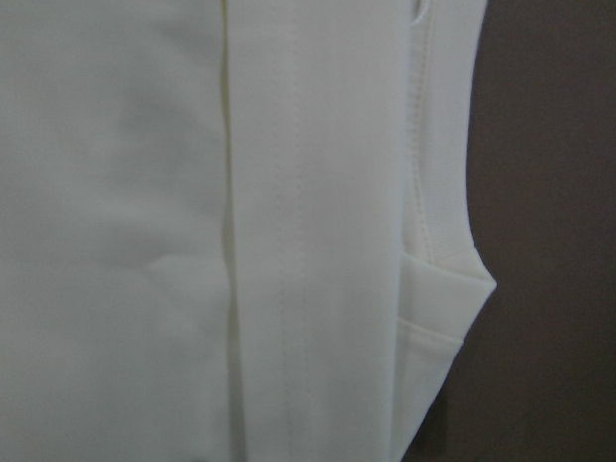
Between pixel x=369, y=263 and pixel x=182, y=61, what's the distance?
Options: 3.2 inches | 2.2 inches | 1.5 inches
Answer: 3.2 inches
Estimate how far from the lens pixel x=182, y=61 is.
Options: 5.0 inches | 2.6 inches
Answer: 5.0 inches
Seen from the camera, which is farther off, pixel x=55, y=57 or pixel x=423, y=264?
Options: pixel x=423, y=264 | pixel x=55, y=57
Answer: pixel x=423, y=264
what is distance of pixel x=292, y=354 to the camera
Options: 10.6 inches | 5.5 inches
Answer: 5.5 inches
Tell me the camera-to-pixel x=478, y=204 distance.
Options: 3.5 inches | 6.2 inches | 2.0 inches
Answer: 6.2 inches
